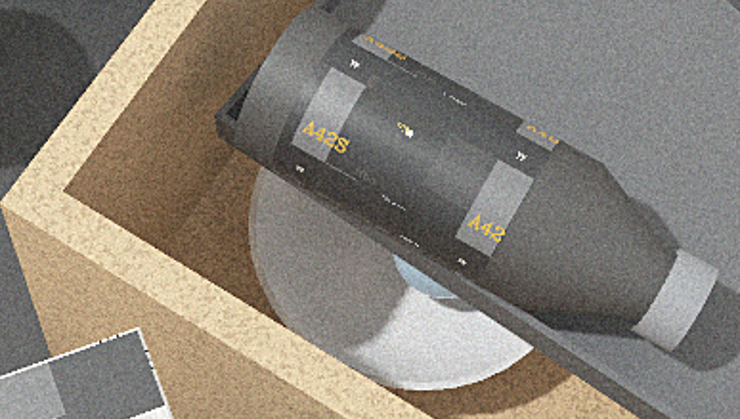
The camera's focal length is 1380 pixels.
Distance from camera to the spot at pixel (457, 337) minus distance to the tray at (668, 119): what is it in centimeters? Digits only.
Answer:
7.5
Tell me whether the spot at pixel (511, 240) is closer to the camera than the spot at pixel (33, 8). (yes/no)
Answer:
Yes.
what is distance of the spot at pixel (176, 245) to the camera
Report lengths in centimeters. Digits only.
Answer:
58.0
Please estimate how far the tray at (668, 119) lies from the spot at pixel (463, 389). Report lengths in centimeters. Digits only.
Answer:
14.7
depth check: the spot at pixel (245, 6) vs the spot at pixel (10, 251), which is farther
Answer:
spot at pixel (10, 251)
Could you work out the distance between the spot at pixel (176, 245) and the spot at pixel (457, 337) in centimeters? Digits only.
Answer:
12.4
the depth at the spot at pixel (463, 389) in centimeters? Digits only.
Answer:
57.3
